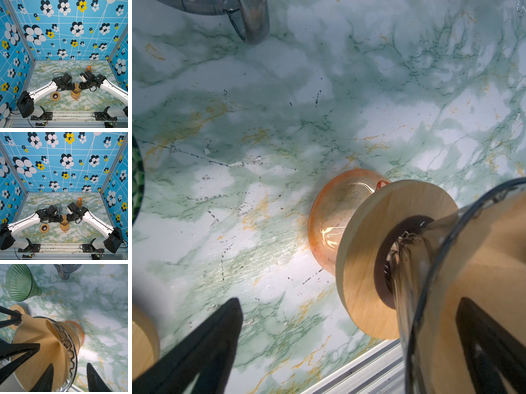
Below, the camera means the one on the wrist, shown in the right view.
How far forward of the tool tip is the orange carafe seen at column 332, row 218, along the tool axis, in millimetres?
I'd say 122 mm.
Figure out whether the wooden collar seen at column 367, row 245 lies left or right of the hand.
That's right.
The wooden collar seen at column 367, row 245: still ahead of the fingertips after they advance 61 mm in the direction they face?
no
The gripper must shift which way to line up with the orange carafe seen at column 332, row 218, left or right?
Left for the orange carafe seen at column 332, row 218.
